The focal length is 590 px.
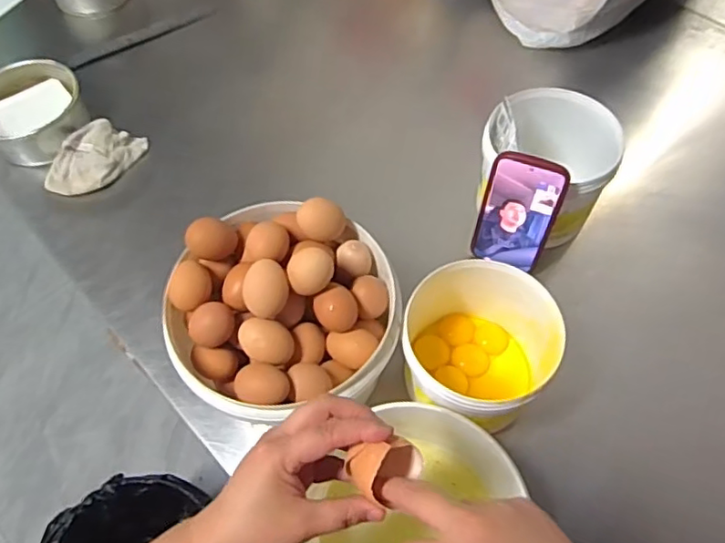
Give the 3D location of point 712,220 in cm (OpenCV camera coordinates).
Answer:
(46.4, -6.7, 80.4)

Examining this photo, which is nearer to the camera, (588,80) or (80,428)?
(588,80)

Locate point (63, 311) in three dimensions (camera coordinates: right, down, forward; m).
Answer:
(-0.839, 0.111, 1.612)

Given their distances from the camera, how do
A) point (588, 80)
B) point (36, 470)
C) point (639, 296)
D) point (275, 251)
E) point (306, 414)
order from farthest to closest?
point (36, 470), point (588, 80), point (639, 296), point (275, 251), point (306, 414)

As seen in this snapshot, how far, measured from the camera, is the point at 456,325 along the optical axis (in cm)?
70.9

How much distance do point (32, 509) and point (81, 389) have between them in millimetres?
304

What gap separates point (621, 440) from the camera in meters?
0.659

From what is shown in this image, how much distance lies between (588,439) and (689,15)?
2.372ft

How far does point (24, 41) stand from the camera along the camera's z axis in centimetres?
114.6

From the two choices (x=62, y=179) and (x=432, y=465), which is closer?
(x=432, y=465)

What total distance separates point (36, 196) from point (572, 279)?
2.464ft

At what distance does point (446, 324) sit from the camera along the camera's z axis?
2.325 feet

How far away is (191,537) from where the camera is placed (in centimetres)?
35.4

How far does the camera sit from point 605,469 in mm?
647

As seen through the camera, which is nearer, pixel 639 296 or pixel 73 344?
pixel 639 296

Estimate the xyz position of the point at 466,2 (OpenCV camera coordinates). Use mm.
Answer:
(184, -478, 1054)

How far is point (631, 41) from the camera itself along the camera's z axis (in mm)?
1036

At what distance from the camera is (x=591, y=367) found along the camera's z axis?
0.699m

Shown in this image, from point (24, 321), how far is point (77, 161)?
983mm

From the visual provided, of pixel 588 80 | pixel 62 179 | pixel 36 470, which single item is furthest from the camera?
pixel 36 470

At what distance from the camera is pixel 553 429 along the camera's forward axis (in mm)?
666

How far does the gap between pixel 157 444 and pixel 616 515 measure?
1.175 m

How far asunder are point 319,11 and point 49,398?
117.9 cm
